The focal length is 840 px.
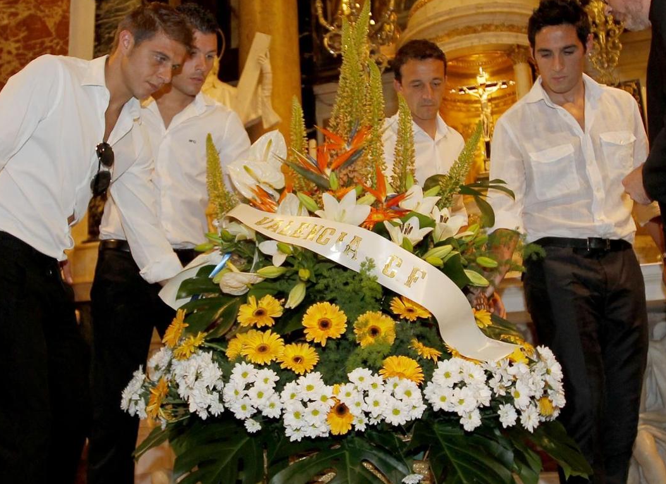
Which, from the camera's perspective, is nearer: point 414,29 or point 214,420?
point 214,420

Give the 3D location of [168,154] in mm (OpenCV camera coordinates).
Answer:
(-597, -320, 3094)

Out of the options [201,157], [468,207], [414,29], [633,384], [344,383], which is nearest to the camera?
[344,383]

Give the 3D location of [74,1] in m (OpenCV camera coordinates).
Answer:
(-2.23, -2.09, 7.35)

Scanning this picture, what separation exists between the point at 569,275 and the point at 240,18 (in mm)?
5937

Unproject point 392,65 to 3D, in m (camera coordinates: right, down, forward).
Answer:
(0.25, -0.73, 3.43)

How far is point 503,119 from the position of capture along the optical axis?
2.91 m

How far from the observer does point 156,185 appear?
3000 millimetres

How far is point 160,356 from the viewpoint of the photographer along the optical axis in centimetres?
231

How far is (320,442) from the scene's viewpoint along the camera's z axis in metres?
2.03

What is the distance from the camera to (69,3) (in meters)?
7.27

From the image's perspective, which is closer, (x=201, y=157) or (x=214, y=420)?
(x=214, y=420)

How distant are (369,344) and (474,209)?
345 cm

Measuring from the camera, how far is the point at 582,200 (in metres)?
2.68

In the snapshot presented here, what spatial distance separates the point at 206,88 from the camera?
6.36 meters

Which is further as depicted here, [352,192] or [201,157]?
[201,157]

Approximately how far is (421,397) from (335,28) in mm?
5122

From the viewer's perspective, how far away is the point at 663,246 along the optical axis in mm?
2778

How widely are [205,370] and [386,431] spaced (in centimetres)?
46

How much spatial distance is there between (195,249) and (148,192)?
31 centimetres

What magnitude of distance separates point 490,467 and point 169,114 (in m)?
1.84

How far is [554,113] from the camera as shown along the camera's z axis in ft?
9.30

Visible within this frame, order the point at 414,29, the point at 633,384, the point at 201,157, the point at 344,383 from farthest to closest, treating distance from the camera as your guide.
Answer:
the point at 414,29, the point at 201,157, the point at 633,384, the point at 344,383
